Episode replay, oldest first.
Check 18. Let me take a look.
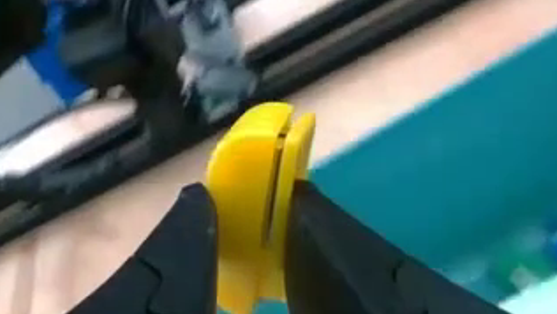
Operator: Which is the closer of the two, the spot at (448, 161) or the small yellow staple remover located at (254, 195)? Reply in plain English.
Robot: Pretty sure it's the small yellow staple remover located at (254, 195).
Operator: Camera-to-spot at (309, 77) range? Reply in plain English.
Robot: The camera is 51.7 cm from the spot at (309, 77).
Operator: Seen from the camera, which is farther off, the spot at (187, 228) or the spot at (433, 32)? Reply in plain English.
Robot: The spot at (433, 32), I'd say.
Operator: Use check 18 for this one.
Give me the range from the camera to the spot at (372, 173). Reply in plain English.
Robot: It's about 30.7 cm away.
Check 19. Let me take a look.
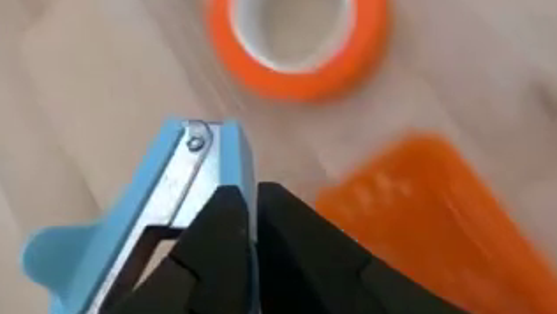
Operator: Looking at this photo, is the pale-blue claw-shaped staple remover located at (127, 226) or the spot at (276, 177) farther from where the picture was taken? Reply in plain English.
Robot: My answer is the spot at (276, 177).
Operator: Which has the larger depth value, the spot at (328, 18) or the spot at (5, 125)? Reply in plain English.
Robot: The spot at (5, 125), by depth.
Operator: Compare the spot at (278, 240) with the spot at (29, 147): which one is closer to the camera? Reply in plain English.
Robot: It's the spot at (278, 240).
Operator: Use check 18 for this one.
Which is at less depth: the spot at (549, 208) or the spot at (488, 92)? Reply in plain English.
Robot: The spot at (488, 92) is nearer.
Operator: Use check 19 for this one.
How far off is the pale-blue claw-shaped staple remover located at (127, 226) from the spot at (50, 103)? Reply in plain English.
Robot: Close to 16.4 cm.
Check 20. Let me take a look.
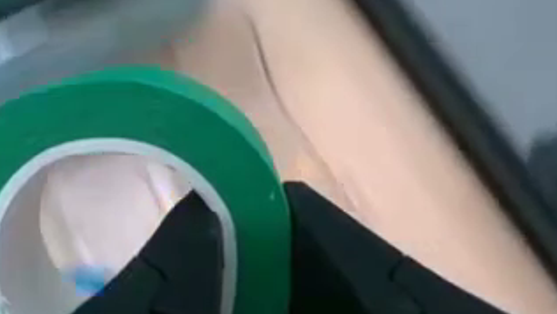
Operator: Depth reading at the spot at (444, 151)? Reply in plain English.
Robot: Somewhere near 35.0 cm.
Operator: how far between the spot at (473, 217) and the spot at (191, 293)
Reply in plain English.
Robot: Roughly 29.6 cm in a straight line.
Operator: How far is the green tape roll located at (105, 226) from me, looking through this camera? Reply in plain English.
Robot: I'd say 30.5 cm.
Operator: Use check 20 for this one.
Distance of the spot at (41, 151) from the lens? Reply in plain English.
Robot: 8.5 cm from the camera.
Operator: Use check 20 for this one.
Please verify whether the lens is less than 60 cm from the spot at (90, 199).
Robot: Yep.
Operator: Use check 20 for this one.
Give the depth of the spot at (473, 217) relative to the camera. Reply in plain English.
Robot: About 33.8 cm from the camera.
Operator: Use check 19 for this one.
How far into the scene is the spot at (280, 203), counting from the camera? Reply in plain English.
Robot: 9.6 cm.
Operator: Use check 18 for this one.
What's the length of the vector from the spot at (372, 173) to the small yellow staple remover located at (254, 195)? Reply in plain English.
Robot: That's roughly 21.1 cm.
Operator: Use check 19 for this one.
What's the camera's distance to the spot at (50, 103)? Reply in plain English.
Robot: Depth: 26.2 cm.
